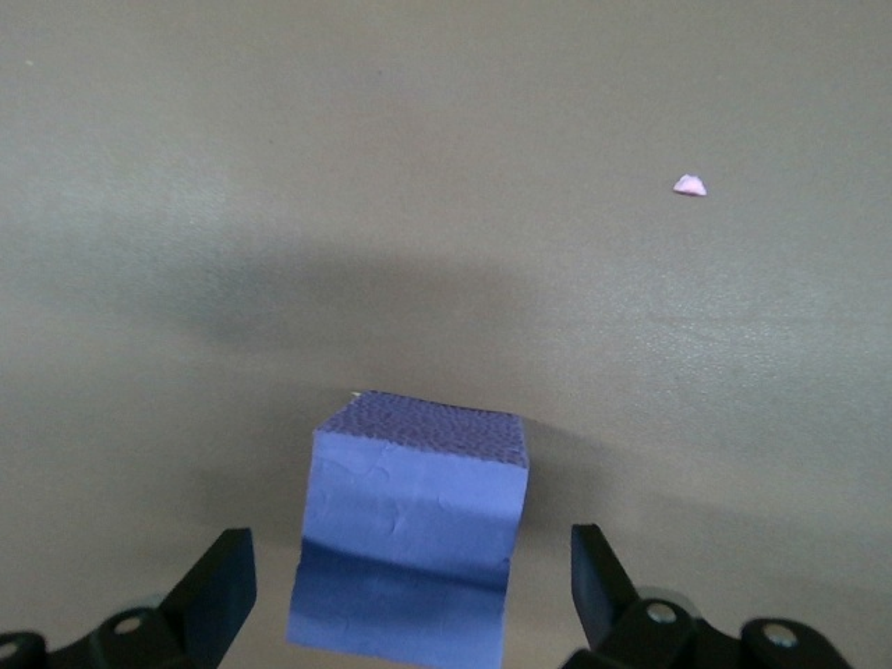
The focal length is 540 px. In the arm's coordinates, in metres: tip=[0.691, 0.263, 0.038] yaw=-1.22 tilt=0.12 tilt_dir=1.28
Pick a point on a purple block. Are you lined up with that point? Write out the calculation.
Purple block: at (416, 523)
Going straight down, the gripper lands at: (413, 533)
Gap right in the image ~ 0.004 m
Gap up in the image ~ 0.013 m
Image right, in the arm's axes = (cos(yaw), sin(yaw)) = (cos(-1.22), sin(-1.22)) = (0.344, -0.939)
Image up, in the arm's axes = (-sin(yaw), cos(yaw)) = (0.939, 0.344)
Move = gap right * image right + gap up * image up = 0.004 * (0.344, -0.939) + 0.013 * (0.939, 0.344) = (0.014, 0.001) m
Target = tip + move = (0.691, 0.263) + (0.014, 0.001) = (0.705, 0.264) m
Distance to move = sqrt(0.014**2 + 0.001**2) = 0.014 m
Lined up (within 0.02 m)? 0.014 < 0.02, so yes
